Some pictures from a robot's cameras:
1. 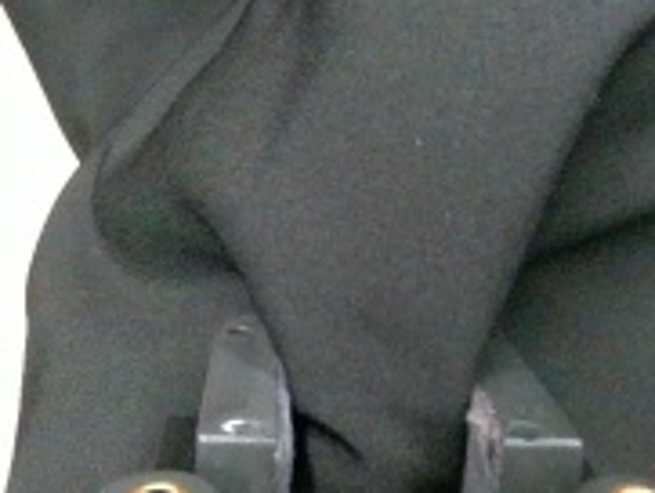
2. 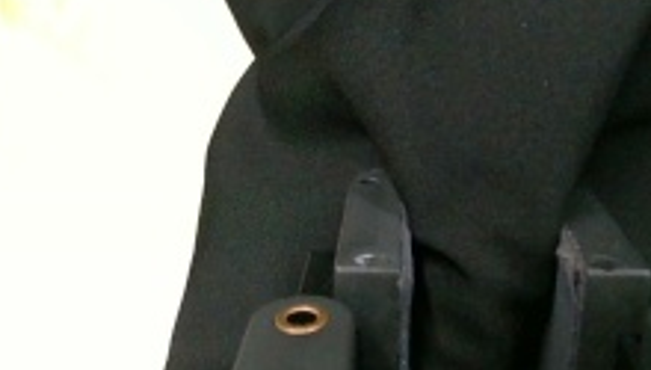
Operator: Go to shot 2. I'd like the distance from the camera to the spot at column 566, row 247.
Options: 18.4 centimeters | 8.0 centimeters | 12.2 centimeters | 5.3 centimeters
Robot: 8.0 centimeters
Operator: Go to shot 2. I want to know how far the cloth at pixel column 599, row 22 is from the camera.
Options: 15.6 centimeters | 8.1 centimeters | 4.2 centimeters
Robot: 8.1 centimeters
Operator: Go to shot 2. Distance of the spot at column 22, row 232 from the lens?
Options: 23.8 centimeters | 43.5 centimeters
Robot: 43.5 centimeters
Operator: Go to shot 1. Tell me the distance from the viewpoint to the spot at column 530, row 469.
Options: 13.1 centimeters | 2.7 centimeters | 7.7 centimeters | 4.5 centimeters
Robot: 7.7 centimeters
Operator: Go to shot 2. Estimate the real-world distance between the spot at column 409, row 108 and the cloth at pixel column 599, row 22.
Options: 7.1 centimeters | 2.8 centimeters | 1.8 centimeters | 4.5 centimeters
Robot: 2.8 centimeters
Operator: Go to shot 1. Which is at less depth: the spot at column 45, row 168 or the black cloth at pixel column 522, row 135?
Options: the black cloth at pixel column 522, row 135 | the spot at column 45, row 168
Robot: the black cloth at pixel column 522, row 135
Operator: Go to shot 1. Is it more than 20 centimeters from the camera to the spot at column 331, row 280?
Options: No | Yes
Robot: No
